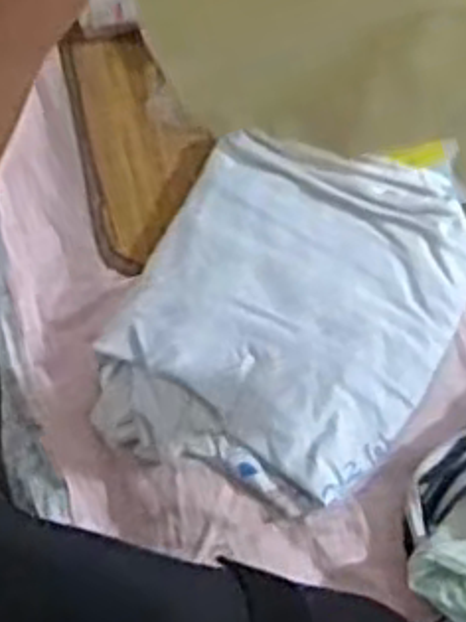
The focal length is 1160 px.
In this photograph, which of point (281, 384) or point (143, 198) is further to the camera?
point (143, 198)

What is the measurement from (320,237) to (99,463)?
209 mm

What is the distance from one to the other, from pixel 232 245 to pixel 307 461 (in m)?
0.155

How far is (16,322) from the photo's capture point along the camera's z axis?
80.9 centimetres

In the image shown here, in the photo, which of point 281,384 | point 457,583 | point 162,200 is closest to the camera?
point 457,583

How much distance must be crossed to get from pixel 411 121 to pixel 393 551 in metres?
0.355

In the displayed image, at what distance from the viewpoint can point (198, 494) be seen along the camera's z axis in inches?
28.77

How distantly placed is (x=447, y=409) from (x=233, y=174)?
0.217 metres

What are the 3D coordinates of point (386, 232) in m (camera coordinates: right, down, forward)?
(0.104, -0.053, 0.780)

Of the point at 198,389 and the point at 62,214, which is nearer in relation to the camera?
the point at 198,389

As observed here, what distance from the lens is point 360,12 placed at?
0.373 m

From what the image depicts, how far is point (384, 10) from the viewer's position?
375mm

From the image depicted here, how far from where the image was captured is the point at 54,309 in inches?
31.79

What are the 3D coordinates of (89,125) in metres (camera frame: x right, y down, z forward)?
(-0.103, -0.134, 0.845)

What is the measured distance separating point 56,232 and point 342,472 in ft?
0.886

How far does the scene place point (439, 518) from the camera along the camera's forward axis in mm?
722

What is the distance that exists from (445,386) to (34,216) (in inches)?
12.38

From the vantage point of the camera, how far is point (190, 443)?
0.737 m

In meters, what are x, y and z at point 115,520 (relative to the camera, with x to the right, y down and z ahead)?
(-0.075, 0.135, 0.749)

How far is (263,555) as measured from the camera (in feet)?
2.344

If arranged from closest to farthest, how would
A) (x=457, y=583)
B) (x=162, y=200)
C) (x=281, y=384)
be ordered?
(x=457, y=583), (x=281, y=384), (x=162, y=200)

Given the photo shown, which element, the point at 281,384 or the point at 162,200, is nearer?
the point at 281,384

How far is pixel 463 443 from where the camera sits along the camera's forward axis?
28.78 inches
